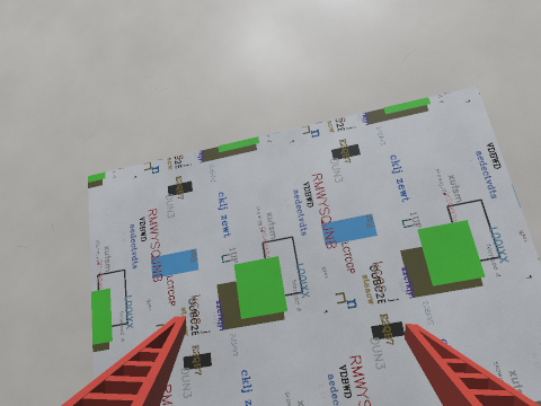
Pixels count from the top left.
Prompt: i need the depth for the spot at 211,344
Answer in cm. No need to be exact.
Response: 26 cm.

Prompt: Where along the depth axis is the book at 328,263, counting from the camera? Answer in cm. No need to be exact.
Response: 26 cm.

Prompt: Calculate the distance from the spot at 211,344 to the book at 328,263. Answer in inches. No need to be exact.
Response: 3 in.

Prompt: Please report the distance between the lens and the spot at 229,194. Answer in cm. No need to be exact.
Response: 28 cm.

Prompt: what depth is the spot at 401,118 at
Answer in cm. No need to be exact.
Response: 28 cm.

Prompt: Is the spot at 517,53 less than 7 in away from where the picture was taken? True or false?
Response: False.

